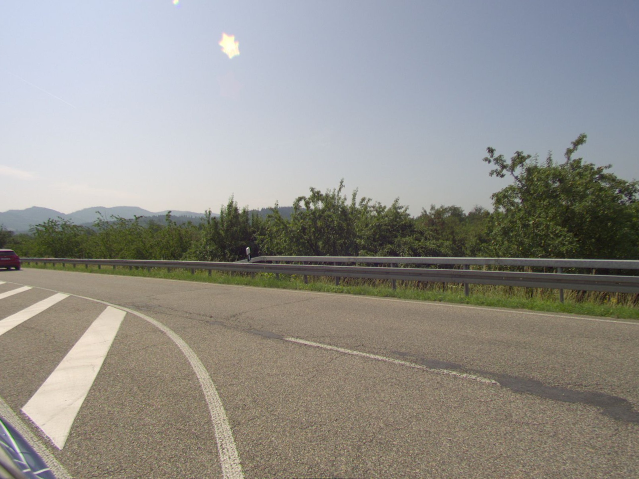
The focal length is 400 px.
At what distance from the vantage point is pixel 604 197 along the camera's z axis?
10374mm

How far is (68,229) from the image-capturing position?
51093 millimetres

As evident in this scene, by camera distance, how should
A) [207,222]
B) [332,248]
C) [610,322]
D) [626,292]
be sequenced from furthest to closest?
[207,222] → [332,248] → [626,292] → [610,322]

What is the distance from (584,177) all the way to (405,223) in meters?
9.26

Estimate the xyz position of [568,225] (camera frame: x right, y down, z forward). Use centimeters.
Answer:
(767, -41, 1217)

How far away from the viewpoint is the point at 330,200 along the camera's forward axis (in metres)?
18.2

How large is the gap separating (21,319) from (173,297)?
3957mm

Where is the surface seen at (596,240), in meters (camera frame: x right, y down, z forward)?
(8.61, 0.03, 12.25)

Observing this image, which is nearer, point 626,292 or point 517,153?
point 626,292

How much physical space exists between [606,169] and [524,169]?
9.07 ft

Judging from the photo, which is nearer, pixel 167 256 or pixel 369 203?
pixel 369 203

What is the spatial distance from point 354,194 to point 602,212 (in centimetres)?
1088

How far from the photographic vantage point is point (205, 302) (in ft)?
35.3

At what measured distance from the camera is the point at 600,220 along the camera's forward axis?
37.2 ft

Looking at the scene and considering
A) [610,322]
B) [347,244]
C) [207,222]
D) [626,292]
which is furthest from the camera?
[207,222]

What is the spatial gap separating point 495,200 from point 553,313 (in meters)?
5.71

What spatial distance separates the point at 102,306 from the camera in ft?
35.0

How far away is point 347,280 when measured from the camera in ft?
37.2

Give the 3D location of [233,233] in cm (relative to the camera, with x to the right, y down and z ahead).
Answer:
(-492, -33, 2292)

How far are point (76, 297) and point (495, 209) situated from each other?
14.4 metres

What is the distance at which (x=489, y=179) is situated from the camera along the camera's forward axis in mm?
12904

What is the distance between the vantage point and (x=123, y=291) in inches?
588

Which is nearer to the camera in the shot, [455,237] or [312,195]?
[312,195]
